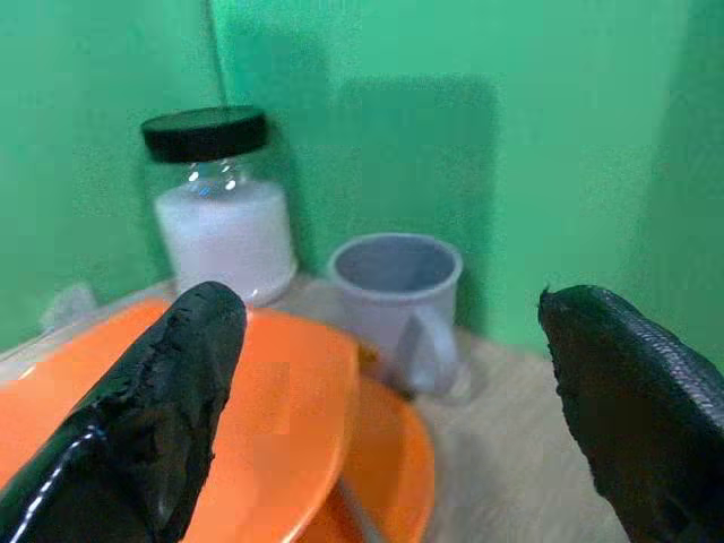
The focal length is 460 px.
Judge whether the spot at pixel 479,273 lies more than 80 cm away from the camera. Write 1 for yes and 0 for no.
0
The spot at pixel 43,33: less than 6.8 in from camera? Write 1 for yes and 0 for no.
0
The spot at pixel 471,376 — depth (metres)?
0.318 m.
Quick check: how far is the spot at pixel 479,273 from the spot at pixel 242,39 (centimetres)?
29.5 cm.
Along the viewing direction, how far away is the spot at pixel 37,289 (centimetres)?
38.4 cm.
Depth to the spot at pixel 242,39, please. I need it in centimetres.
41.1 cm.
